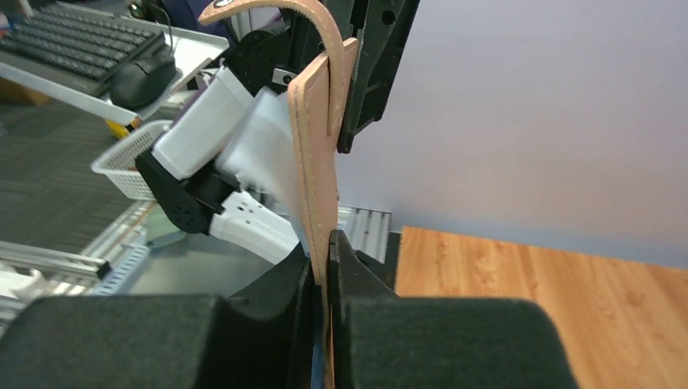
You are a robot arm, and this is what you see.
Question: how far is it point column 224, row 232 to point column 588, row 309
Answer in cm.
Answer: 63.0 cm or so.

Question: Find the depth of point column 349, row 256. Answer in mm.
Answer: Around 110 mm.

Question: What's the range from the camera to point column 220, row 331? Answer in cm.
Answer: The camera is 3.5 cm from point column 220, row 331.

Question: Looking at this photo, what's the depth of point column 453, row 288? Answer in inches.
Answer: 25.3 in from the camera.

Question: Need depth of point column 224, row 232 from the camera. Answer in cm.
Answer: Its depth is about 47.4 cm.

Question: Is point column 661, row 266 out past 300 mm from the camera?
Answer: yes

